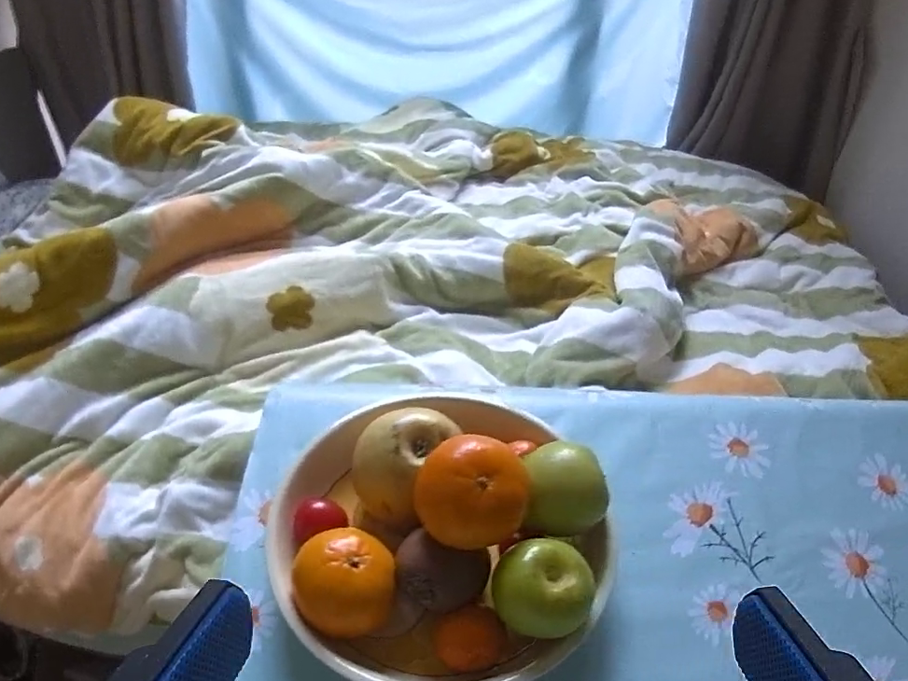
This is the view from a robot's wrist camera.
Input: If a push sent the small red fruit at pixel (314, 515) sliding toward the large bright orange at pixel (470, 494), which direction would it head from the camera's viewpoint, right or left?
a) right
b) left
Output: a
Input: If the robot grabbed at the view's centre and missed the small red fruit at pixel (314, 515), on which side of the small red fruit at pixel (314, 515) did that attempt land, left or right?
a) right
b) left
Output: a
